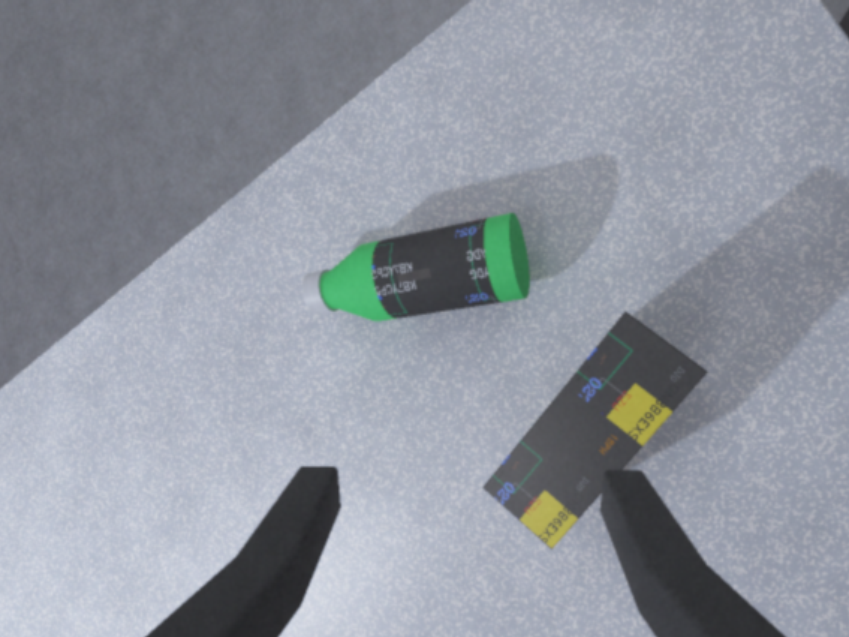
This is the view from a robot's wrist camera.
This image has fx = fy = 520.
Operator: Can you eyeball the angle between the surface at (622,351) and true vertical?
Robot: 90°
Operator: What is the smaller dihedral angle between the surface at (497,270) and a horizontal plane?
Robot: 24°
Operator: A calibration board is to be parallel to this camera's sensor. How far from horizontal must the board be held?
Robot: 23°
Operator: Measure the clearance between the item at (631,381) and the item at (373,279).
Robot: 55 mm
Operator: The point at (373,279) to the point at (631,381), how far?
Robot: 168 mm
